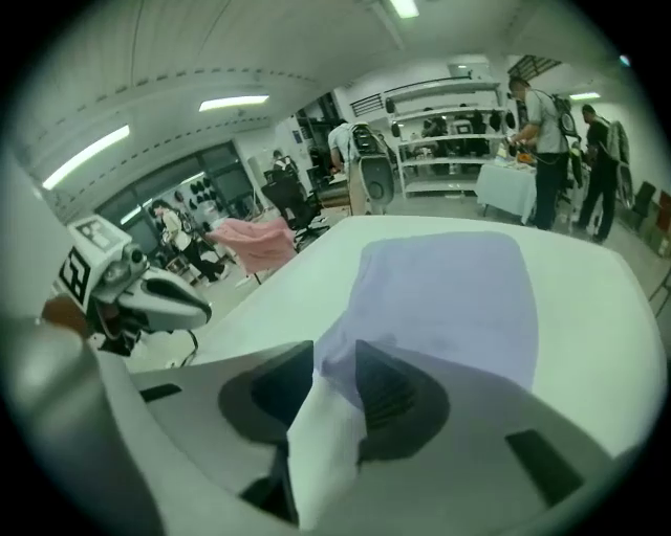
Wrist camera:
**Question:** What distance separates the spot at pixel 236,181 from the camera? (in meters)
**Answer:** 3.39 meters

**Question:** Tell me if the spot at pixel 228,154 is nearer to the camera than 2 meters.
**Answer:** no

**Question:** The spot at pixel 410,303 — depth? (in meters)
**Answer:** 0.19 meters

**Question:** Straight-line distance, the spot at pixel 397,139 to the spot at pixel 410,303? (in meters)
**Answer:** 3.11 meters

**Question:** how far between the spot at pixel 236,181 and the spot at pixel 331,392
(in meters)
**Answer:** 4.72 meters

